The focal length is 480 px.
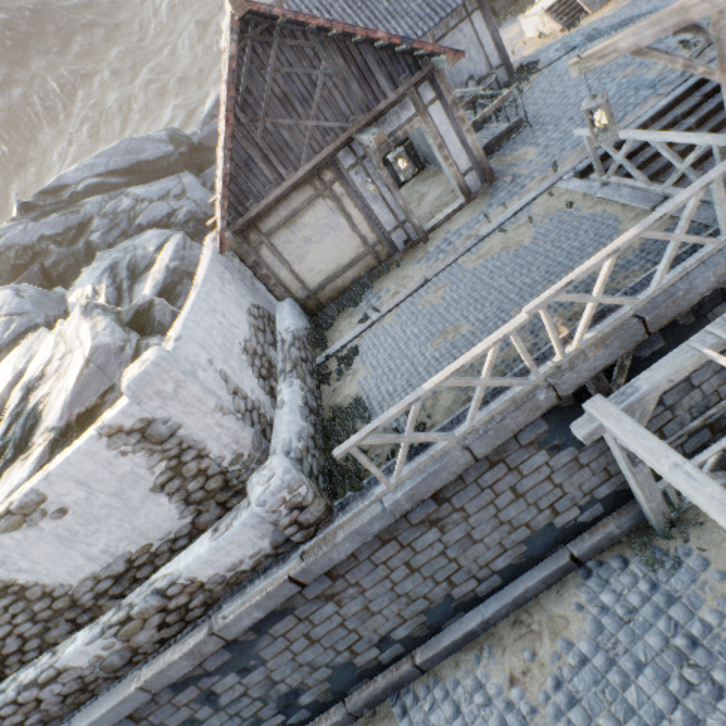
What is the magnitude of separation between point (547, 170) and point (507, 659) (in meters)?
9.39

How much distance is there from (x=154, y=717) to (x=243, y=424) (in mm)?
5024

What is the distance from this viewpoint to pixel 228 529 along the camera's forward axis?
6.75 m

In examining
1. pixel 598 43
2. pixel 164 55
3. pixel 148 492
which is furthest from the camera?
pixel 164 55

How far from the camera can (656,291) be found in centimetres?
630

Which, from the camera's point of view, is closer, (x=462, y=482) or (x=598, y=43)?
(x=598, y=43)

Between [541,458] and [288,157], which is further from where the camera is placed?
[288,157]

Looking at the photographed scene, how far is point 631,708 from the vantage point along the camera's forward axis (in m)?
6.52

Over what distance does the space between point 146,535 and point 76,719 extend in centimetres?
294

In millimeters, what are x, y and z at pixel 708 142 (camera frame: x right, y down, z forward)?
(4422, -2835, 6134)

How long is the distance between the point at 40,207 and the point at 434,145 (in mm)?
23893

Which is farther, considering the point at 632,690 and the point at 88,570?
the point at 88,570

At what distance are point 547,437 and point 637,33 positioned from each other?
16.7 feet

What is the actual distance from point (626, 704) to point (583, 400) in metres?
4.03

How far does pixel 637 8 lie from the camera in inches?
536

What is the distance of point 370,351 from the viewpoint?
960 cm

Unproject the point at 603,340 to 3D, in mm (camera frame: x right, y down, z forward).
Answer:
(3225, -312, 6500)

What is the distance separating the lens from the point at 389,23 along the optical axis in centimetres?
1358

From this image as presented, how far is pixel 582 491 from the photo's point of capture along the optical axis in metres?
7.60

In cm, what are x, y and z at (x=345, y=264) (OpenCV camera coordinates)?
(-44, -238, 1136)

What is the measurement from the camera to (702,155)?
29.6 feet

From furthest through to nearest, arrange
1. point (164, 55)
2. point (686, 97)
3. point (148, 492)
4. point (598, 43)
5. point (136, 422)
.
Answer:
point (164, 55) → point (686, 97) → point (148, 492) → point (136, 422) → point (598, 43)

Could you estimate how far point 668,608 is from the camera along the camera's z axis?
6982 mm
